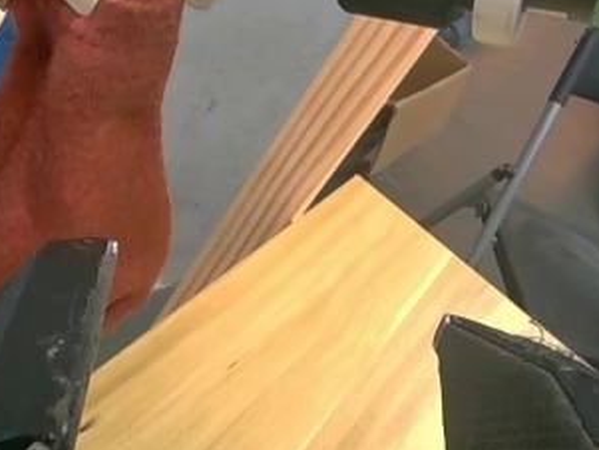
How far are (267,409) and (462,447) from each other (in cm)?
34.1

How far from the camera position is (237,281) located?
49.2 cm

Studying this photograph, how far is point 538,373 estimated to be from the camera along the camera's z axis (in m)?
0.082

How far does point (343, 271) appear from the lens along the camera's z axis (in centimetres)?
53.6

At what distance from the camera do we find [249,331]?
18.23 inches

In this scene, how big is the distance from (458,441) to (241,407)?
33.7 cm

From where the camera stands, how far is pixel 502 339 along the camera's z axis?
3.65 inches

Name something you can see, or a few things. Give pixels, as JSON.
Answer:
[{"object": "dark chair", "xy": [586, 287]}]

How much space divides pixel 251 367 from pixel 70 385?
382mm

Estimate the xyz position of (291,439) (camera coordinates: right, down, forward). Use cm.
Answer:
(-0.5, 11.4, 41.3)

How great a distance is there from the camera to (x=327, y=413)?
0.435 m

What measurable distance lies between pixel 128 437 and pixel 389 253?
26.3cm

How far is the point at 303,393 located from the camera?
1.446 ft

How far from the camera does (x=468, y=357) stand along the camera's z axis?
0.096 meters

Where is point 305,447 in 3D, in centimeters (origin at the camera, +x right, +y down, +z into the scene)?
(0.3, 11.8, 41.2)
